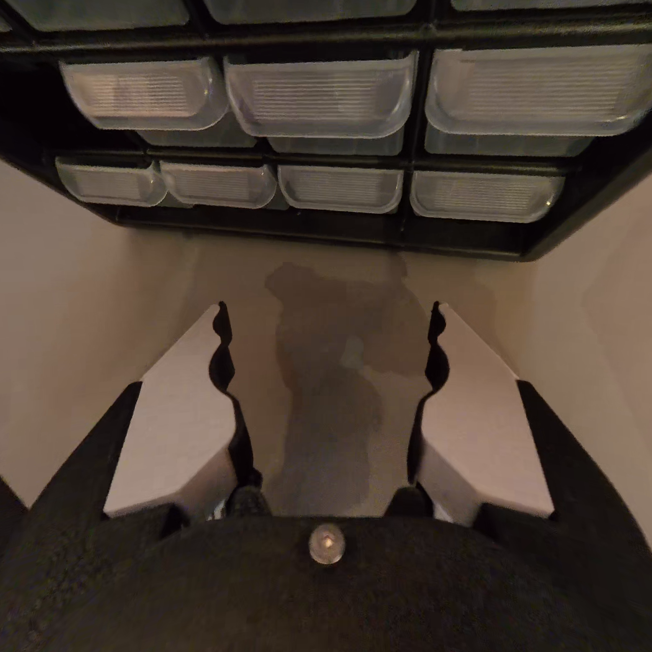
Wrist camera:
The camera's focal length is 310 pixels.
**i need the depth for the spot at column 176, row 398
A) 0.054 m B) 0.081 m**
B

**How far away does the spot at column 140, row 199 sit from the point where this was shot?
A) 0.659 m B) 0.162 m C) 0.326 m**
B

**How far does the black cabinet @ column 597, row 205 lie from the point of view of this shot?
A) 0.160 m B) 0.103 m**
B

